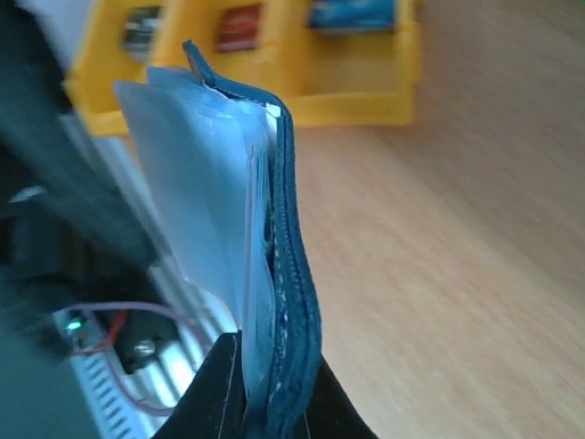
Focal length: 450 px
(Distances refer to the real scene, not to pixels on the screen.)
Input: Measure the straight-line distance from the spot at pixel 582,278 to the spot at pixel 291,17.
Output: 0.314 metres
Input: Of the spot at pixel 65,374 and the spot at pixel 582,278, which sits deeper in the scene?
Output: the spot at pixel 65,374
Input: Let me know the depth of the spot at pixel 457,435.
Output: 0.333 metres
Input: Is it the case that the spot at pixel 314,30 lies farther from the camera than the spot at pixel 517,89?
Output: yes
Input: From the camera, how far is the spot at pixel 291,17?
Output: 0.401 metres
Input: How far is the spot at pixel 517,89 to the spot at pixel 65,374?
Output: 0.512 metres
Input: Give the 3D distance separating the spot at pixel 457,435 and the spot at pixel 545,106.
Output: 0.263 metres
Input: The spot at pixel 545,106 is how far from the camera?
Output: 0.371 metres
